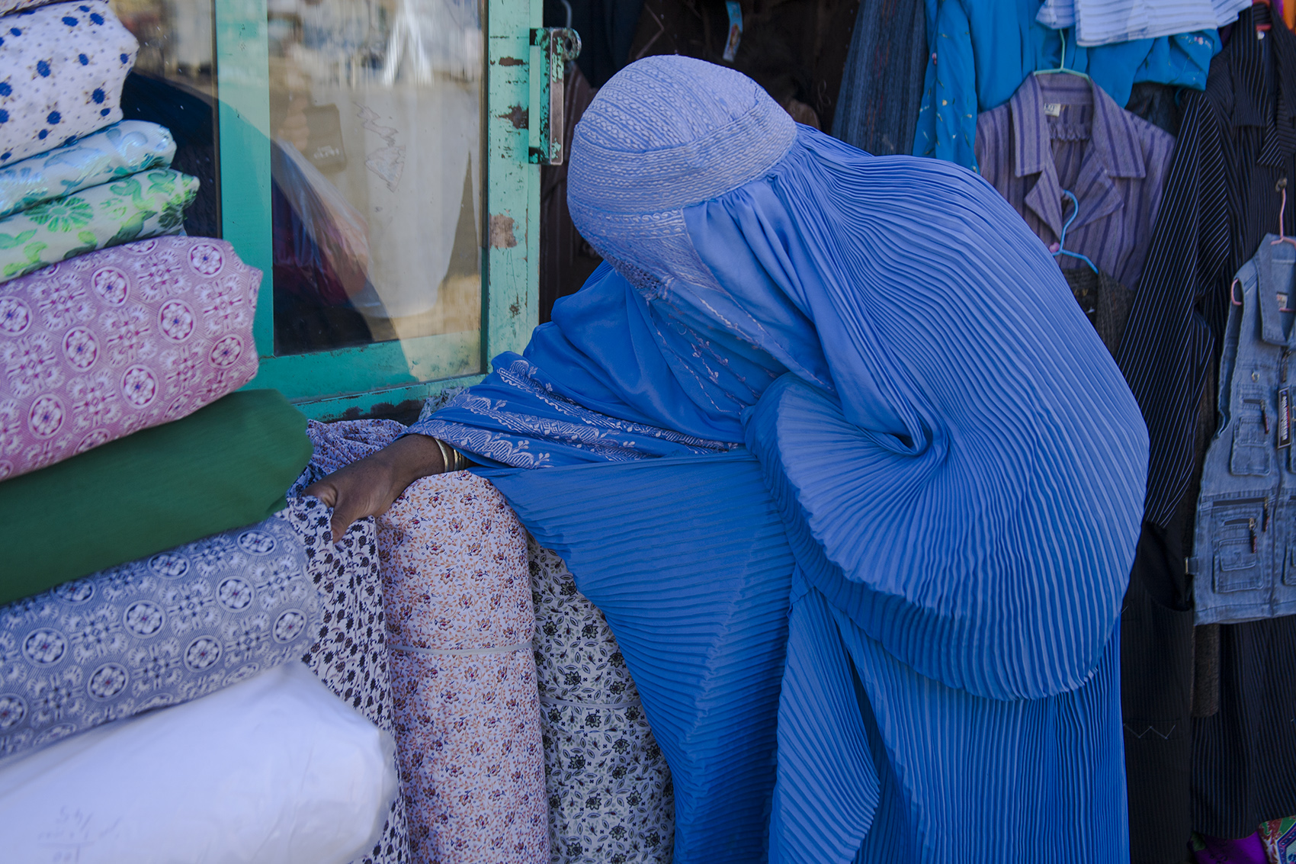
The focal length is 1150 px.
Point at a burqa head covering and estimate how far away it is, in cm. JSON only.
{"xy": [883, 367], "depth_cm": 100.6}
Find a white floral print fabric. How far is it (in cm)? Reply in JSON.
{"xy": [595, 732], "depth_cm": 117.3}
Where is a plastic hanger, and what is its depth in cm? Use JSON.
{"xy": [1064, 232], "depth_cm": 176.6}
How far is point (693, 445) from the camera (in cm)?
112.9
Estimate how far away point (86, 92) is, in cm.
84.4
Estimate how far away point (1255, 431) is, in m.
1.745
